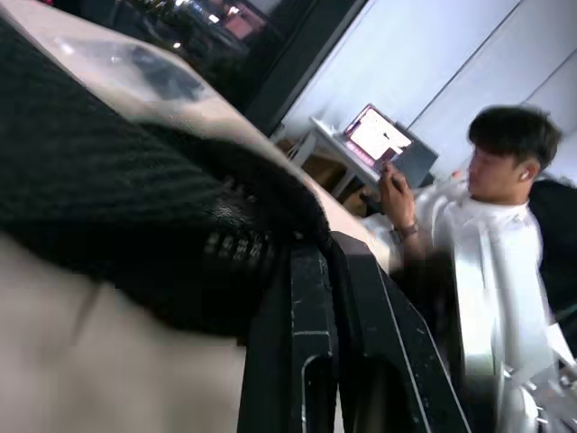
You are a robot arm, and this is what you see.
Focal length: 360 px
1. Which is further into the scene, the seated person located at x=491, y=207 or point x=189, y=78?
seated person located at x=491, y=207
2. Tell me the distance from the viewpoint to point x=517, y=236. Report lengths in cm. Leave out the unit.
84.1
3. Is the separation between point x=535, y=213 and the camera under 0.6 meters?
No.
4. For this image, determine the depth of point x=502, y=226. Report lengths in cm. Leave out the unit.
87.5
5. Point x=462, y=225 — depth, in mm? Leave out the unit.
937
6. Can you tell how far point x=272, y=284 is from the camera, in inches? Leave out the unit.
2.8
